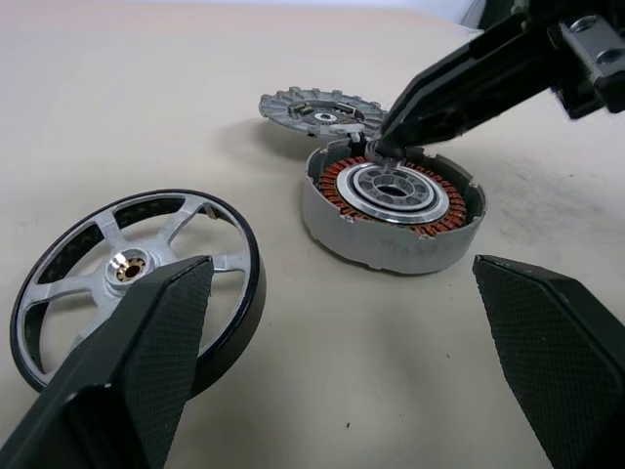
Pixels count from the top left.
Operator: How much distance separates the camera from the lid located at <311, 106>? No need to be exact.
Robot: 11 in
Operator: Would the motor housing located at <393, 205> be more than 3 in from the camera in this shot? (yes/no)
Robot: yes
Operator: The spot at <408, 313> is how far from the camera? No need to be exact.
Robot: 6 in
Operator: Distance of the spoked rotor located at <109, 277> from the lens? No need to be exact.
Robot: 5 in
